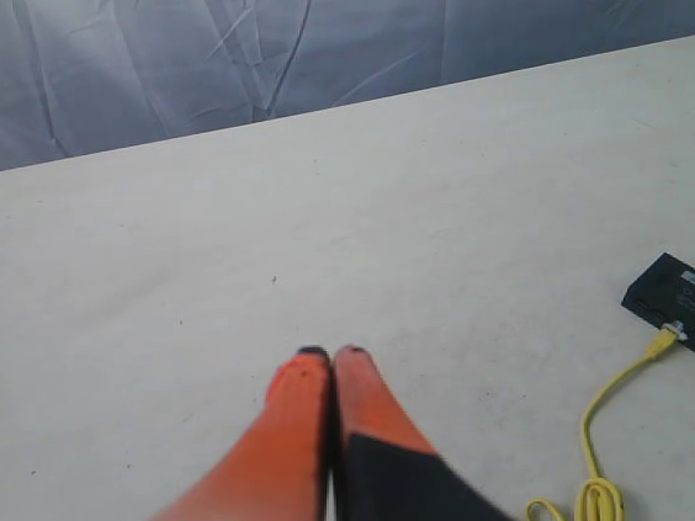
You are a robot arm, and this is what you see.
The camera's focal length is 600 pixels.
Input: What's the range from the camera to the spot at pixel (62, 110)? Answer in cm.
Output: 73.3
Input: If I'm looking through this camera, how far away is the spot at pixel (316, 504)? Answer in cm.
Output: 7.1
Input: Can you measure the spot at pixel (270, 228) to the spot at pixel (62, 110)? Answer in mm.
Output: 360
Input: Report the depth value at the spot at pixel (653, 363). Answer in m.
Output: 0.460
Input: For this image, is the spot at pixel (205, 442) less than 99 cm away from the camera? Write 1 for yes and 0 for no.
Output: 1
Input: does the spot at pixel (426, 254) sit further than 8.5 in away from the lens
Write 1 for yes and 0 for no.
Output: 1
